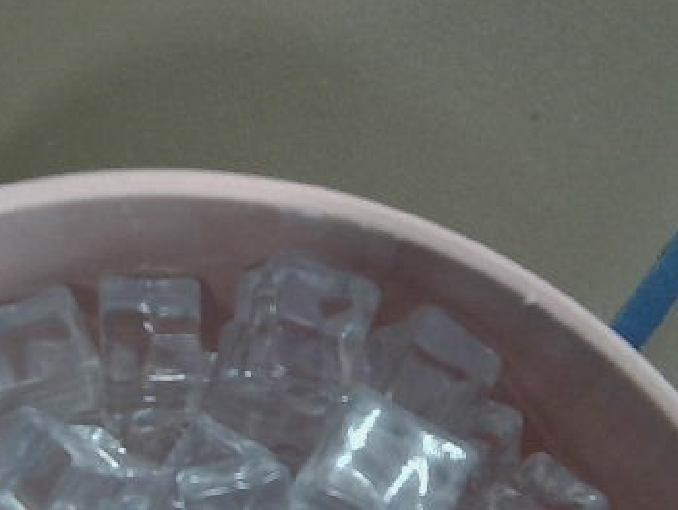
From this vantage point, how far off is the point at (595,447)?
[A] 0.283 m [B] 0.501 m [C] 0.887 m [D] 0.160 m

D

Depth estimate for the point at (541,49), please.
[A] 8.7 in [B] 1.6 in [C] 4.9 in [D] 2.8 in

A

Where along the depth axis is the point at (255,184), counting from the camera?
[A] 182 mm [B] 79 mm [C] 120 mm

C

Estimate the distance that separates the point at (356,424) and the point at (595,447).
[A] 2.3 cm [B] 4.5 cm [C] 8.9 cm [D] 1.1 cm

B

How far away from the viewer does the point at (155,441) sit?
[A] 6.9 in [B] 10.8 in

A

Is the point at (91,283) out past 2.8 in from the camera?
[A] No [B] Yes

B

